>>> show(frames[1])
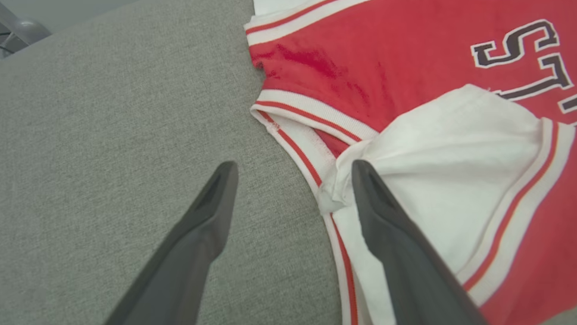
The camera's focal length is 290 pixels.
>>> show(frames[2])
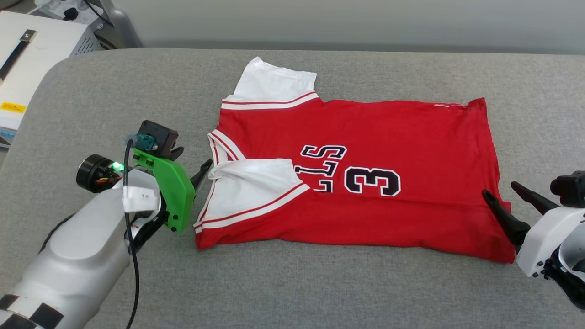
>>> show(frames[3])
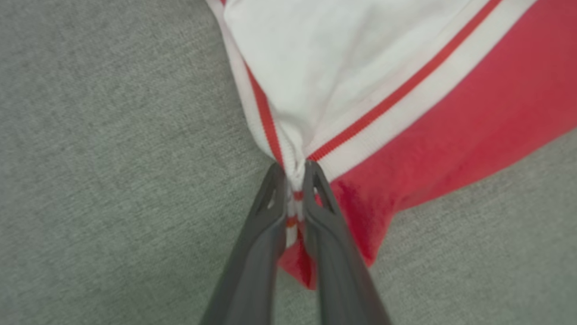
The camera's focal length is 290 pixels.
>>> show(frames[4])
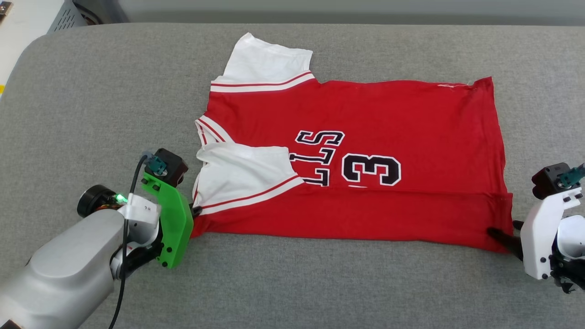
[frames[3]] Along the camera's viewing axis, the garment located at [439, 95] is 4 inches out.
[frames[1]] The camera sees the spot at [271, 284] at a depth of 6 inches.
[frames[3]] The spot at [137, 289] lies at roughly 4 inches from the camera.
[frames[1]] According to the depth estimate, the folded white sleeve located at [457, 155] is 6 inches from the camera.
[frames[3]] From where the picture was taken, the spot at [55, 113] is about 4 inches away.
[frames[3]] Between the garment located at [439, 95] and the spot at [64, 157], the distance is 6 inches.
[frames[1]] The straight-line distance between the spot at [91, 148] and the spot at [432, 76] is 10 inches.
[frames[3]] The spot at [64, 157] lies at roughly 4 inches from the camera.
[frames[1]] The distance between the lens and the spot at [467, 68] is 8 inches.
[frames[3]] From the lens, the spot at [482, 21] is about 4 inches away.
